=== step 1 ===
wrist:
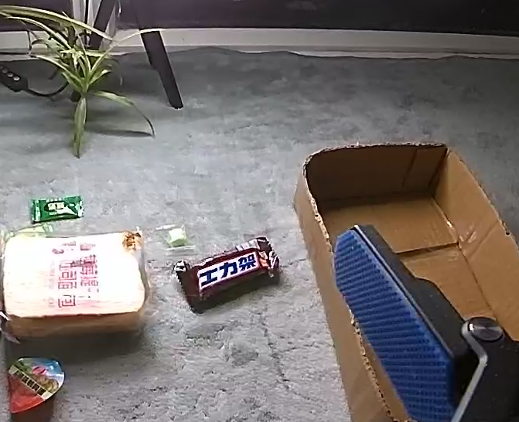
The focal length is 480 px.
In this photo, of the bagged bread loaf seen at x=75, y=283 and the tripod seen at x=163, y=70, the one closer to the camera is the bagged bread loaf.
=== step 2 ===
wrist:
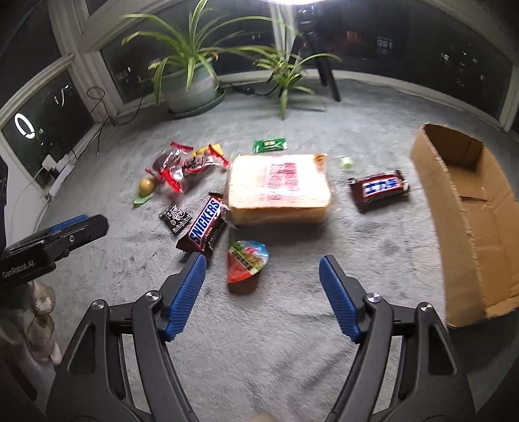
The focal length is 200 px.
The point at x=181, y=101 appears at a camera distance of 37.8 centimeters.
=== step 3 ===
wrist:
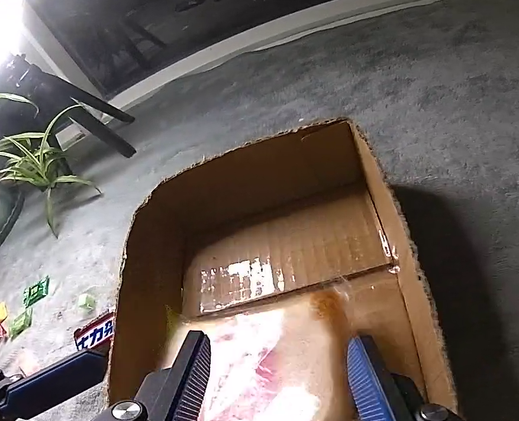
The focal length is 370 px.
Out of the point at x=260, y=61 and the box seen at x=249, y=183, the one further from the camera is the point at x=260, y=61.
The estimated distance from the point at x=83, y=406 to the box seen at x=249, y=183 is 23.2 centimeters.
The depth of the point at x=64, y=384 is 14.1 centimeters.
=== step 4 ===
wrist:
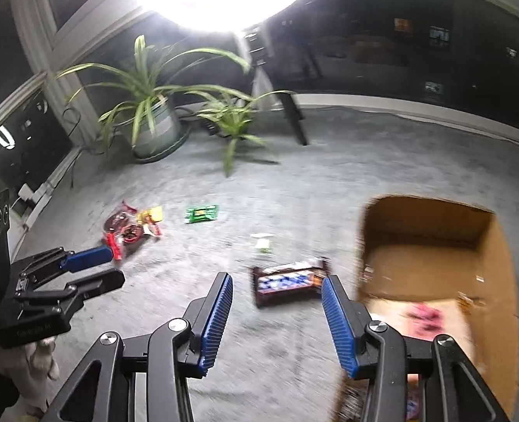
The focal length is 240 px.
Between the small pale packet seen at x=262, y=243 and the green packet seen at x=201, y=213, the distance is 11.0 centimeters.
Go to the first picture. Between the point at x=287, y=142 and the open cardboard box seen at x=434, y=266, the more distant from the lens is the point at x=287, y=142.
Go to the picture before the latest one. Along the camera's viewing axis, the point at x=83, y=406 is 25.0 centimeters out.
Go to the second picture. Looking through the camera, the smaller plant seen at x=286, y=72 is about 31.0 centimeters away.
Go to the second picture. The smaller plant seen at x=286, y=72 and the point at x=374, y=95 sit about 23.0 centimeters from each other.
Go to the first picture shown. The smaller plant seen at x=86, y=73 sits 46.7 centimeters from the camera.
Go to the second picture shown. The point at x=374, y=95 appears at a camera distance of 36.8 centimeters.
